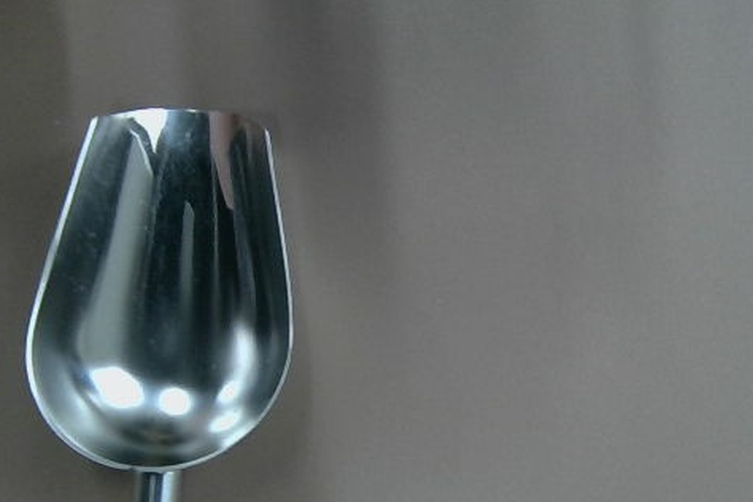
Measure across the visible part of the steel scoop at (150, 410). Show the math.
True size ≈ 8.0 cm
Opposite edges: (27, 371), (239, 439)
Size in pixels = √((239 - 27)² + (439 - 371)²) = 223 px
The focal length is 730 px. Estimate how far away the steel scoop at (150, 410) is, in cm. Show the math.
Depth = focal length · true size / size in pixels = 730 · 8.0 / 223 = 26.2 cm
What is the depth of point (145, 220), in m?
0.275
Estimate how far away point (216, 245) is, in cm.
27.9
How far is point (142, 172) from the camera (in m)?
0.276
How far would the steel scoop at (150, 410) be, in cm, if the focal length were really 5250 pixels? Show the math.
Depth = focal length · true size / size in pixels = 5250 · 8.0 / 223 = 188.3 cm
